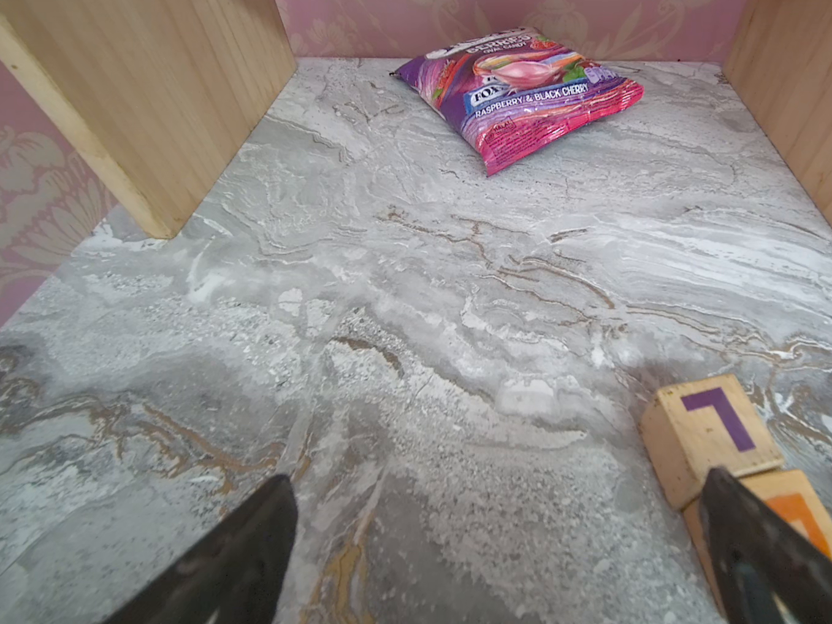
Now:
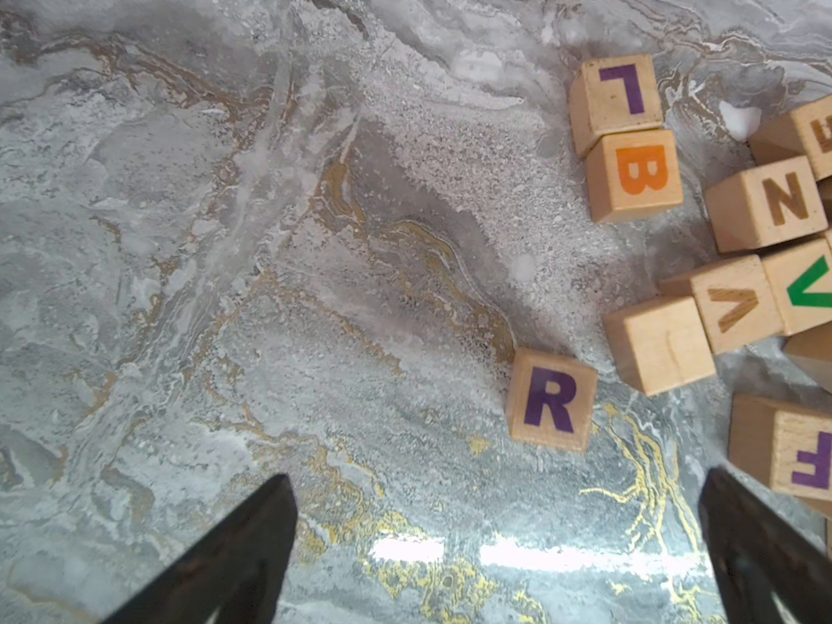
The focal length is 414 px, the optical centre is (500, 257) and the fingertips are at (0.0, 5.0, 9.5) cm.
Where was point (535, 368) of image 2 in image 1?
out of view
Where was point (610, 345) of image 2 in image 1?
out of view
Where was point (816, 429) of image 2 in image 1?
out of view
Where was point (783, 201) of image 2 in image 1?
out of view
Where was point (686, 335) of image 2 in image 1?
out of view
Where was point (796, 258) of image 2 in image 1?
out of view
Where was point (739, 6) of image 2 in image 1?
[790, 312]
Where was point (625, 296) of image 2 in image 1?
out of view
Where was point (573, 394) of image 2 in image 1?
out of view
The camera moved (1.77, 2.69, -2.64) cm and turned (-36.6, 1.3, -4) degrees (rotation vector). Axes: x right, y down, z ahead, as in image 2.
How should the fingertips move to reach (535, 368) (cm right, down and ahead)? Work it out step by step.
In image 1: out of view, so can't triangulate
Estimated depth ≈ 15.6 cm
Right of the camera ≈ 1.3 cm
Down from the camera ≈ 3.9 cm
From the fingertips = (right, down, depth) - fingertips = (1.3, 3.9, 15.6) - (0.0, 5.0, 9.5) = (1.3, -1.1, 6.1) cm
If I closed now, would that point be between the fingertips? no
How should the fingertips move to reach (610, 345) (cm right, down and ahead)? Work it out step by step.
In image 1: out of view, so can't triangulate
Estimated depth ≈ 18.4 cm
Right of the camera ≈ 4.9 cm
Down from the camera ≈ 3.7 cm
From the fingertips = (right, down, depth) - fingertips = (4.9, 3.7, 18.4) - (0.0, 5.0, 9.5) = (4.9, -1.3, 8.9) cm
If I closed now, would that point be between the fingertips? no
